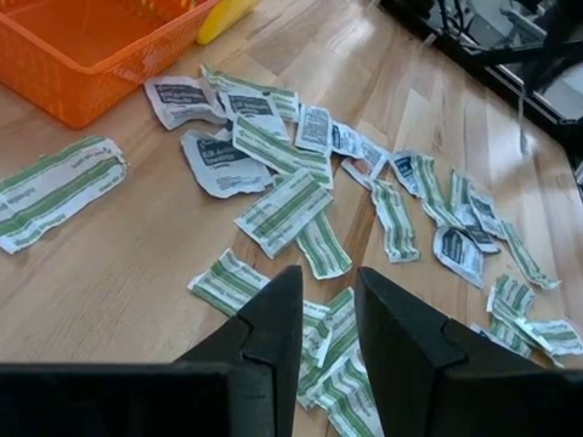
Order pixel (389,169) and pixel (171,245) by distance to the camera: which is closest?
pixel (171,245)
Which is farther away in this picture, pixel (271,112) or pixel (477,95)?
pixel (477,95)
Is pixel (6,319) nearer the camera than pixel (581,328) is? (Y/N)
Y
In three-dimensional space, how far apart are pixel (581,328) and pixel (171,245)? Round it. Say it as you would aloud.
fifteen inches
